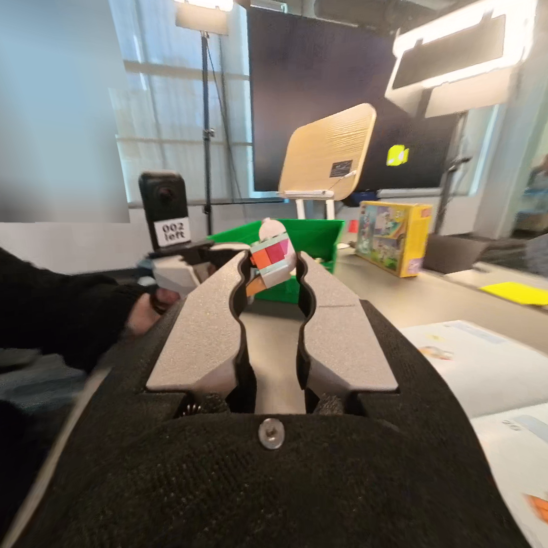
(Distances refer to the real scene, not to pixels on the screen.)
- spatial distance the point at <355, 80> to the point at <130, 120>: 2.24 meters.
- est. distance the point at <506, 442> to the point at <487, 237>: 5.60 meters.
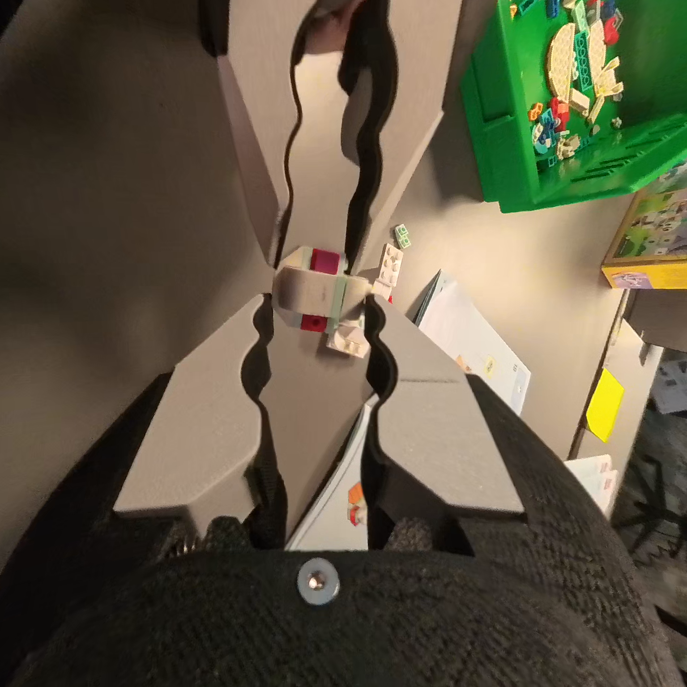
- spatial distance the point at <308, 577> to the point at <247, 100>: 0.12 meters.
- est. distance the point at <360, 569> to the point at <58, 450>: 0.18 meters.
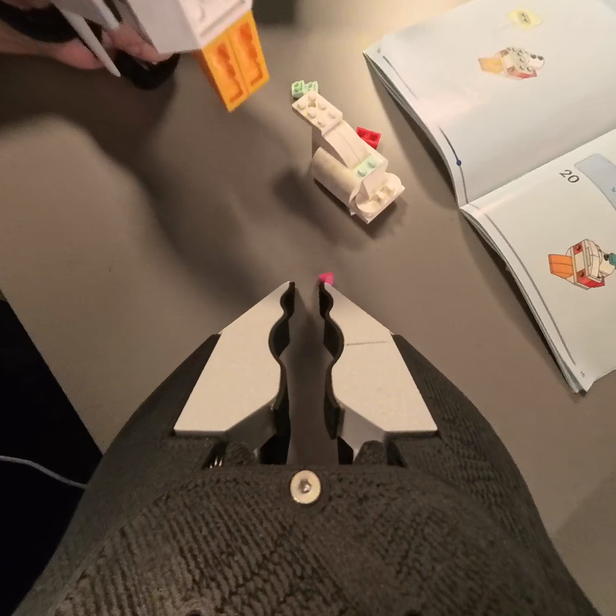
- spatial distance the point at <84, 286> to the point at <136, 280>: 0.03 meters.
- est. distance the point at <267, 17> to the point at <471, 362>: 0.26 meters.
